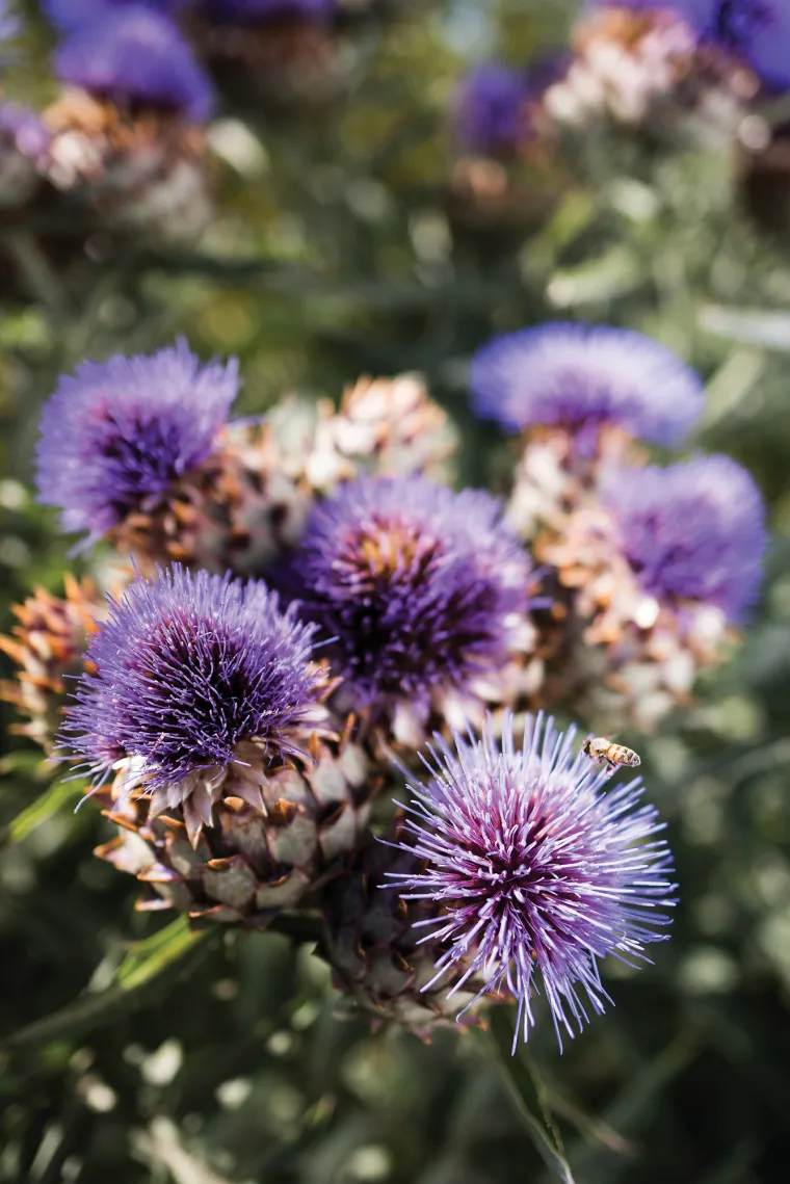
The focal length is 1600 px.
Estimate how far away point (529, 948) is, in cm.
34.7
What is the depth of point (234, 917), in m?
0.374
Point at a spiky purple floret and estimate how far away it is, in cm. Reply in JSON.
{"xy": [534, 869], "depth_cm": 34.8}
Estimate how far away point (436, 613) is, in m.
0.396
